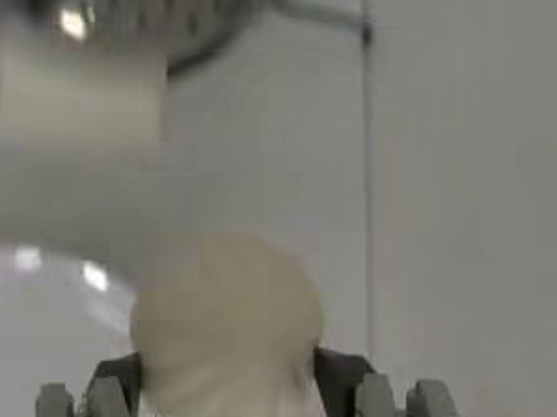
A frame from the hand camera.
> Say the depth of the surface at 38,369.
43.7 centimetres
> Pick the nearer of the surface at 390,213 and the surface at 133,30.
The surface at 133,30
> I'm checking: the bun at 228,319 further than 39 centimetres from the camera? Return a boolean.
False
> Looking at this photo, what's the depth of the surface at 84,354?
45.4 centimetres
